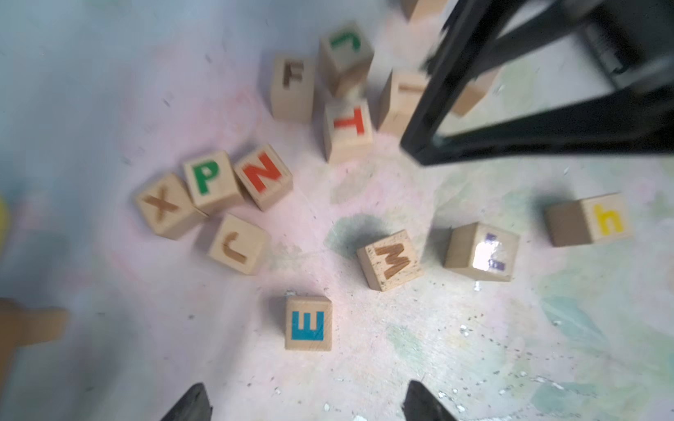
Q1. Give me the difference in range between point <611, 334> and point <245, 380>, the first being farther.
A1. around 4.3 cm

Q2. Range to point <300, 382>?
A2. around 18.4 cm

Q3. What is the depth value of point <41, 62>?
A3. around 19.8 cm

Q4. how far between point <32, 53> and point <269, 159>
A4. around 21.0 cm

Q5. How far away from the viewer does point <32, 53> sit?
A5. around 19.8 cm

Q6. Depth reading at point <269, 159>?
A6. around 18.7 cm

Q7. Give the 3D distance separating point <611, 334> and point <300, 382>.
A7. around 23.1 cm

